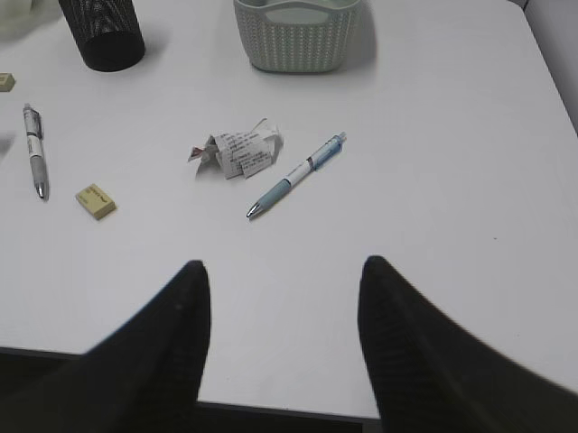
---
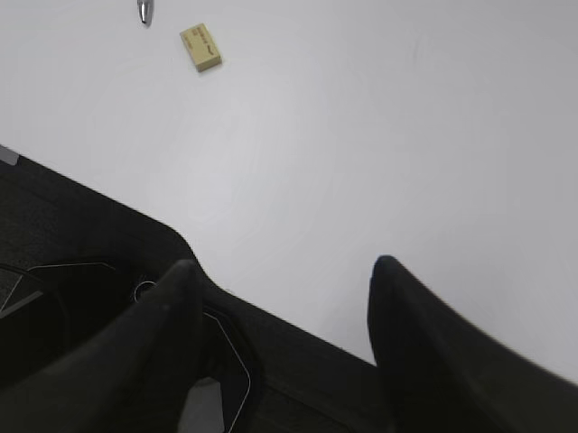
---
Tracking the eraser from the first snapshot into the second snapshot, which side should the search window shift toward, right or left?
Right.
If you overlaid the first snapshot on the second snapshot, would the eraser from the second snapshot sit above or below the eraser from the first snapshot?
Above.
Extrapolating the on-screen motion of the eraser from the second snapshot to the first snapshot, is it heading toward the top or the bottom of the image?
The bottom.
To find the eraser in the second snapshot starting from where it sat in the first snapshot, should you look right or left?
Right.
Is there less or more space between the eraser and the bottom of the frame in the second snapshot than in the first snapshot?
More.
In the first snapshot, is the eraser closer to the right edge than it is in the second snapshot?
No.
